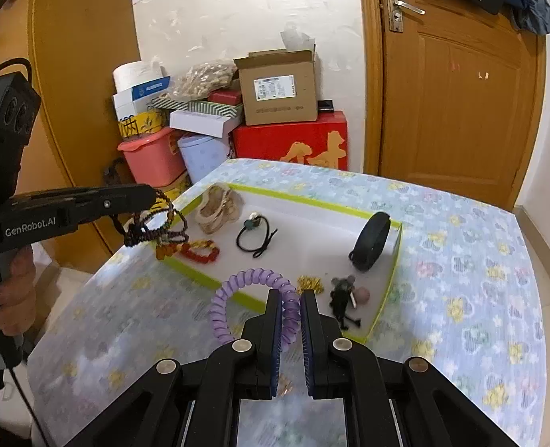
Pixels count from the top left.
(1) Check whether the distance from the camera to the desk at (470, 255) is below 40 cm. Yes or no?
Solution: yes
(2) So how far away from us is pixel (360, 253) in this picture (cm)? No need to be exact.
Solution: approximately 22 cm
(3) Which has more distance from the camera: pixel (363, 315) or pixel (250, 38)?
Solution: pixel (250, 38)
